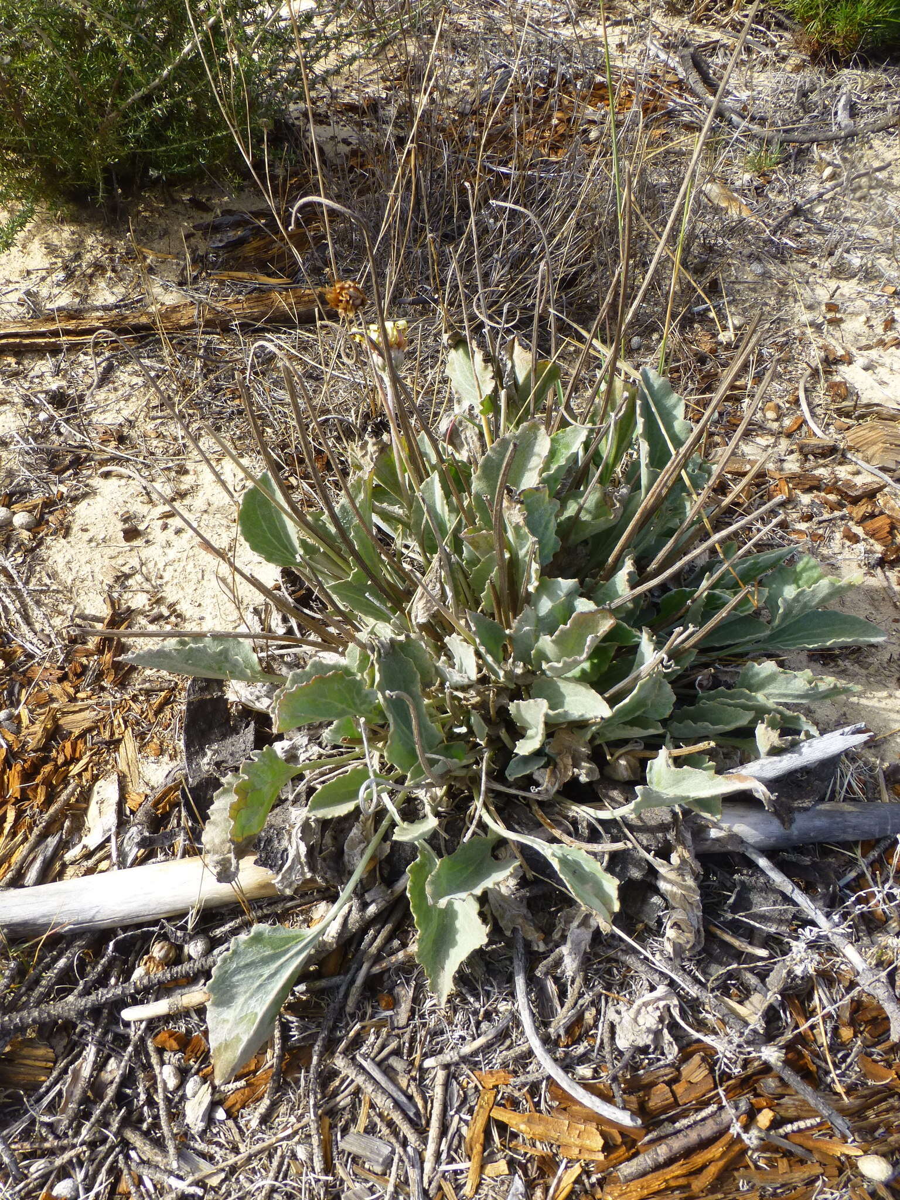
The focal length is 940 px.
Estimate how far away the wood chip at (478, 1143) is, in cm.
57.1
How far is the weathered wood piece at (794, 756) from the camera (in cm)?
58.1
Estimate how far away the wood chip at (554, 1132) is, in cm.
56.5
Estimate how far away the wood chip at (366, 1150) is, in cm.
57.0
